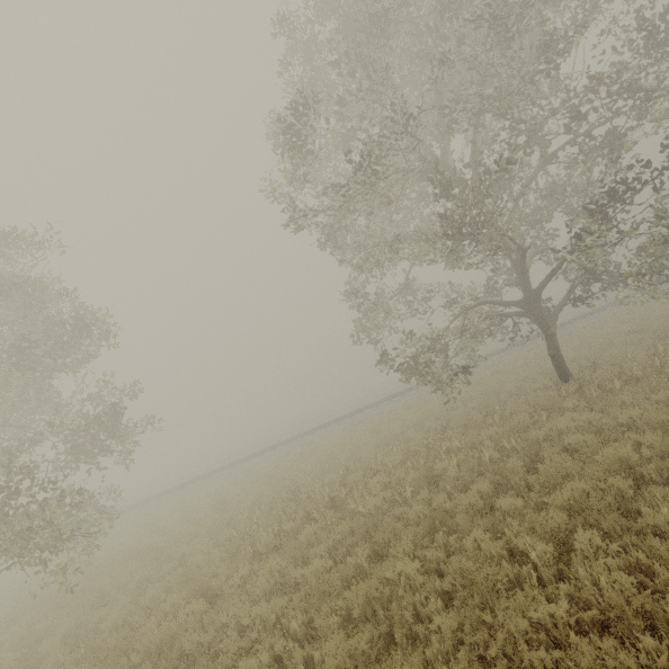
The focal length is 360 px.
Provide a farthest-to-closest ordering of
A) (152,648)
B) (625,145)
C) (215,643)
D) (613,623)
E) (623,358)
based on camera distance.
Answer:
(623,358) > (625,145) > (152,648) > (215,643) > (613,623)

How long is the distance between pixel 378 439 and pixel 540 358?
10.1 m

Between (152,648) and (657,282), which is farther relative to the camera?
(657,282)

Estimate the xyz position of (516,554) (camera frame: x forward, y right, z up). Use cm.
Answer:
(602, 299, -363)

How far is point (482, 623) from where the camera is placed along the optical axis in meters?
4.75

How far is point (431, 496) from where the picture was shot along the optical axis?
8934 millimetres

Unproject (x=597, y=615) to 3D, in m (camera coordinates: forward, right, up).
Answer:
(4.22, 3.02, -3.23)

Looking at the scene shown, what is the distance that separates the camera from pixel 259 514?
12.6 meters

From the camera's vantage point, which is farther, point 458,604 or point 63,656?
point 63,656

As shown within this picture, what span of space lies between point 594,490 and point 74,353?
1591cm

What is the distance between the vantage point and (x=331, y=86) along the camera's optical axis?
1335cm

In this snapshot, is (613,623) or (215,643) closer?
(613,623)

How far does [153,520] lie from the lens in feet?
65.5

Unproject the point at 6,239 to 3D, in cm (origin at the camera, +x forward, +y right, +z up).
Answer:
(1166, -1081, 312)

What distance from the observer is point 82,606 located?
11.7m

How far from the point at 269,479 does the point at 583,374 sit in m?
15.5

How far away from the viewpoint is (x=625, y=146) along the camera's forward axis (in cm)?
1085

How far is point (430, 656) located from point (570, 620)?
1.71 metres

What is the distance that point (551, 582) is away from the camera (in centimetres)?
513

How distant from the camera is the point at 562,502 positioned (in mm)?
6329

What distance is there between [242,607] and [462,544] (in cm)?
432

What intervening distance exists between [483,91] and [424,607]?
1195 cm

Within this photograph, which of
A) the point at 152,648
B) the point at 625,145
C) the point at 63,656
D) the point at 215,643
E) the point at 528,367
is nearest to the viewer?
the point at 215,643
